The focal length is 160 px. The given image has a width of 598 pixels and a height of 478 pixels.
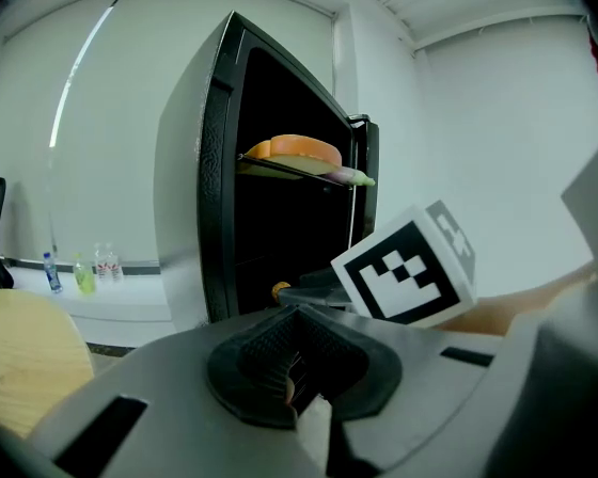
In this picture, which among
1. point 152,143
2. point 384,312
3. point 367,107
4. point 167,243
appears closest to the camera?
point 384,312

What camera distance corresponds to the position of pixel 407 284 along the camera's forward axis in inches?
3.17

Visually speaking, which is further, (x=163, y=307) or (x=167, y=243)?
(x=163, y=307)

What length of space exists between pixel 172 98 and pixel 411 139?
149.2cm

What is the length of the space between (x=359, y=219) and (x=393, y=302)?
322 millimetres

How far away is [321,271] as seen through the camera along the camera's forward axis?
230 millimetres

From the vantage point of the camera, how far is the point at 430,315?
0.073 metres

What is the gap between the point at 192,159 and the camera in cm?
11.4

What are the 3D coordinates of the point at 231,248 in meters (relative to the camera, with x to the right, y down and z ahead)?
(-0.063, 0.009, 0.143)

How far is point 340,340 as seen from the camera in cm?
6.7

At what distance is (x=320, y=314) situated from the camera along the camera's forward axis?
9.4 centimetres

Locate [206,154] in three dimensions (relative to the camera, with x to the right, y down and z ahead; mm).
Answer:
(-74, -67, 108)

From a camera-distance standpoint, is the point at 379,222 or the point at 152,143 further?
the point at 379,222

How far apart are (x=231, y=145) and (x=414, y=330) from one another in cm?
17.9

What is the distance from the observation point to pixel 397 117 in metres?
0.895

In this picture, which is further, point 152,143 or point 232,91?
point 152,143

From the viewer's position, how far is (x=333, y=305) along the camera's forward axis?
137 millimetres

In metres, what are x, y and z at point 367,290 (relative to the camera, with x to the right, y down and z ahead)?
(0.044, 0.033, 0.097)

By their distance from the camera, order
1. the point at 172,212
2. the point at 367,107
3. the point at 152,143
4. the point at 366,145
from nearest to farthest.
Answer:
the point at 172,212
the point at 366,145
the point at 152,143
the point at 367,107

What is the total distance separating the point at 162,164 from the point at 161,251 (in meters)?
0.175

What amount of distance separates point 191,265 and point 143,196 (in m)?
0.800

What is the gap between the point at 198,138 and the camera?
0.103 meters

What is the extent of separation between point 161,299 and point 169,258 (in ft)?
1.831
